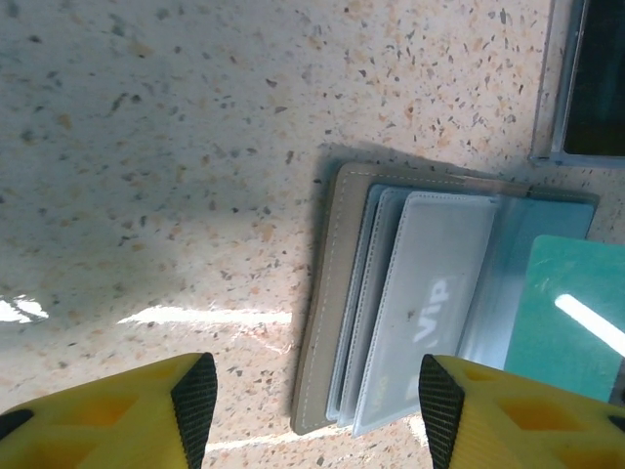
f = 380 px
Prompt: Relative to the teal credit card at pixel x=567, y=344, is a leftward gripper move in the camera view a move toward or away from it?
Response: away from

Prompt: The card holder at pixel x=443, y=234 lands on which side, left or right, if the image is flipped side-to-side?
Response: left

